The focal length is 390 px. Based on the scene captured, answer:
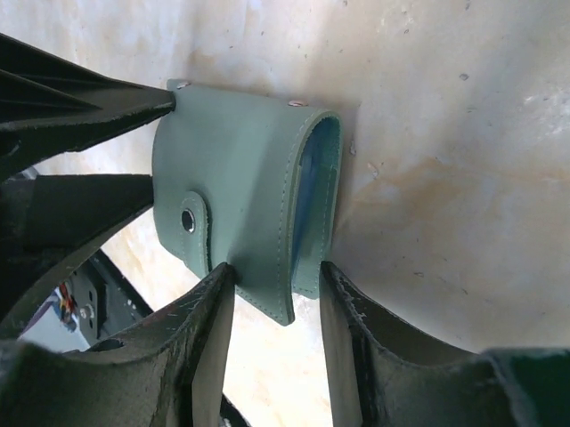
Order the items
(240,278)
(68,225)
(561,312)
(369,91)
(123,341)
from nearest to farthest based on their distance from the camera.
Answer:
1. (123,341)
2. (561,312)
3. (369,91)
4. (240,278)
5. (68,225)

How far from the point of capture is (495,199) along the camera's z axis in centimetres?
10.3

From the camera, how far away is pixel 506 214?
4.01 inches

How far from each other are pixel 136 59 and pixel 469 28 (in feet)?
0.557

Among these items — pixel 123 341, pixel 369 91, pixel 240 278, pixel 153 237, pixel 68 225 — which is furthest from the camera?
pixel 153 237

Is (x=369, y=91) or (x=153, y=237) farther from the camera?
(x=153, y=237)

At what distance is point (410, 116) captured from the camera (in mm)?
113

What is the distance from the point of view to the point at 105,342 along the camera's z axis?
75mm

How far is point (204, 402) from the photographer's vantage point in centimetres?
8.8

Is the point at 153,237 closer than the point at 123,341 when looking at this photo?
No

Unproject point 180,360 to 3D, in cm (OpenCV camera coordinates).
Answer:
(-1.9, 2.6, 6.8)

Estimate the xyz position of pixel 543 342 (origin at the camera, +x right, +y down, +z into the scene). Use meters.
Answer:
(0.070, 0.035, 0.103)

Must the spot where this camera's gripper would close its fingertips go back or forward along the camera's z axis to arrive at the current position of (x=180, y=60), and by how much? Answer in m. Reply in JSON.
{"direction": "forward", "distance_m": 0.031}

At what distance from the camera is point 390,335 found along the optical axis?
80mm

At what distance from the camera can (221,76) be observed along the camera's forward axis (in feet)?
0.538

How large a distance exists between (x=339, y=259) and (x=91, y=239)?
0.358 feet

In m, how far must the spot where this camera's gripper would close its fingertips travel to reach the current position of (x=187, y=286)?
0.100

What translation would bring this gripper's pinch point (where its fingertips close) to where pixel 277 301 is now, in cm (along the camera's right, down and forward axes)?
(0.1, 0.8, -1.9)

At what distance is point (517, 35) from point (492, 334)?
81 mm

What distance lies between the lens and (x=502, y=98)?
96 millimetres

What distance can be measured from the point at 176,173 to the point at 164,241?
3.9 cm

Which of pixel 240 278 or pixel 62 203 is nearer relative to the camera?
pixel 240 278

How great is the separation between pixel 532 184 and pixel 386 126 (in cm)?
4.3

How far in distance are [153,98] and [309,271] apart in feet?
0.324

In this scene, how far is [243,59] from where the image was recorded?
0.500ft

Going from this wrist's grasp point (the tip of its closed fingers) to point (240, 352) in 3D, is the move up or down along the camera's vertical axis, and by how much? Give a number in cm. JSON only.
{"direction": "down", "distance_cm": 5.4}

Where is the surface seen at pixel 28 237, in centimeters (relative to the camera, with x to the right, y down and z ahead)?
(-10.8, 1.0, 16.1)
